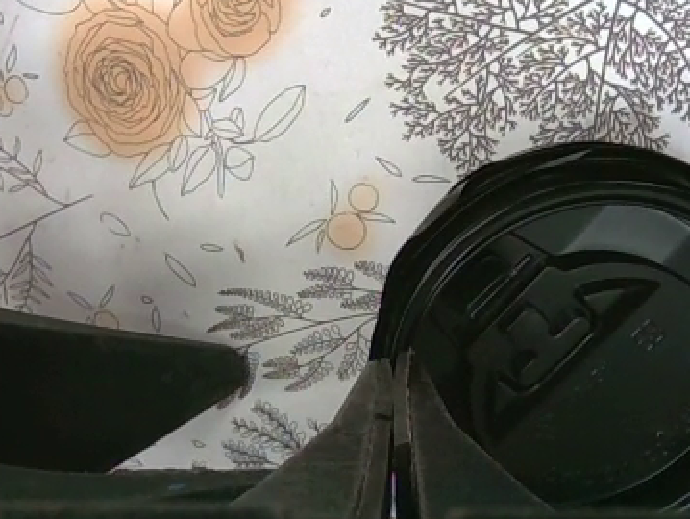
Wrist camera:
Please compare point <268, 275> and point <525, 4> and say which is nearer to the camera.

Looks like point <525, 4>.

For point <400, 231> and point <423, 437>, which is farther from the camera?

Looks like point <400, 231>.

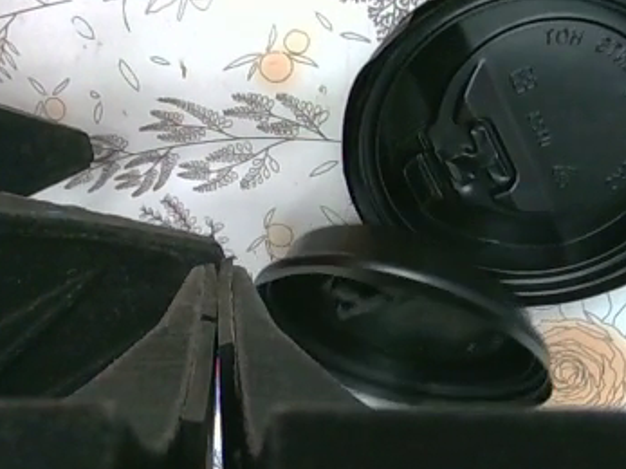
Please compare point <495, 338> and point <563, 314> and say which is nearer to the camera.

Looks like point <495, 338>.

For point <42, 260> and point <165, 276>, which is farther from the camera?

Looks like point <165, 276>.

